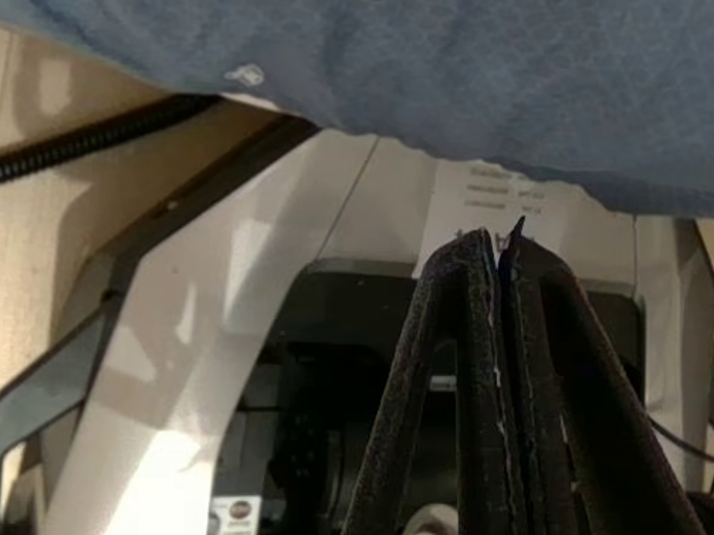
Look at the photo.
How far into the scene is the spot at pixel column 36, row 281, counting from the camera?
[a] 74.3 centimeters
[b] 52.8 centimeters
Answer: [a]
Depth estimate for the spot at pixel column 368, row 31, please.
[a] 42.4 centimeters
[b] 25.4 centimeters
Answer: [b]
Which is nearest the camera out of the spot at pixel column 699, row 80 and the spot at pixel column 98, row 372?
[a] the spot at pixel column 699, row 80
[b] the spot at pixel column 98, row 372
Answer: [a]
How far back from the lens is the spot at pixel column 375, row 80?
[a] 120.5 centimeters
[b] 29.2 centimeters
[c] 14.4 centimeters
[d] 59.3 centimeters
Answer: [b]
